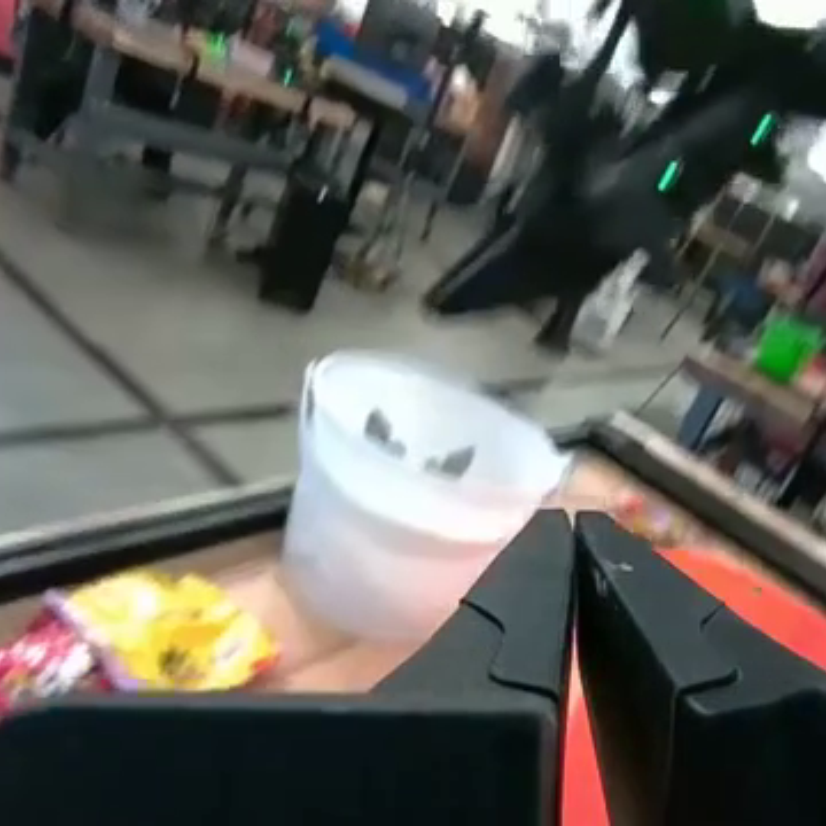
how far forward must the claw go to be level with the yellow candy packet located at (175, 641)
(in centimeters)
18.0

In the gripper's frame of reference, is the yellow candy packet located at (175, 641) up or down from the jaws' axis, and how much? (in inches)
5.9 down

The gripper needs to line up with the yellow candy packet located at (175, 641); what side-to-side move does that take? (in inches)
6.3 to the left

